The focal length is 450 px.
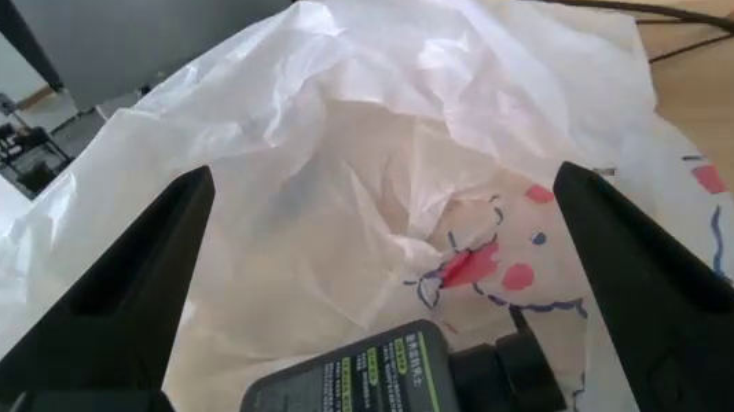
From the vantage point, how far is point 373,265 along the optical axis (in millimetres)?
265

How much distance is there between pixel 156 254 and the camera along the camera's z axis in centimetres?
8.8

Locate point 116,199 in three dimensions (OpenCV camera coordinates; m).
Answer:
(-0.104, -0.002, 0.183)

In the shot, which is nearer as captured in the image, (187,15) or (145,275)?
(145,275)

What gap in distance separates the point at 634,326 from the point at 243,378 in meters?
0.211

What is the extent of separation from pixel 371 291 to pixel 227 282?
8.1cm

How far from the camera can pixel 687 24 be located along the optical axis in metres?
0.318

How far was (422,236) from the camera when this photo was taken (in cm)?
26.2

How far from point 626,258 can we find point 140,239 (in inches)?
3.94

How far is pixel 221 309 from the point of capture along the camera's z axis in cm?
24.7

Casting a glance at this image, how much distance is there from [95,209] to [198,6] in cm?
37.9

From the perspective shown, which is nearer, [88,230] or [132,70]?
[88,230]

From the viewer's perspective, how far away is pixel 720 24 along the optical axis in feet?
0.983

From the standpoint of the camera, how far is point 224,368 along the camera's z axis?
0.815ft

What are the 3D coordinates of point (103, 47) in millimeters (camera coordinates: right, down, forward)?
(-373, -225, 616)

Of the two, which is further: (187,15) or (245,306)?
(187,15)

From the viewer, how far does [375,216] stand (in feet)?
0.878
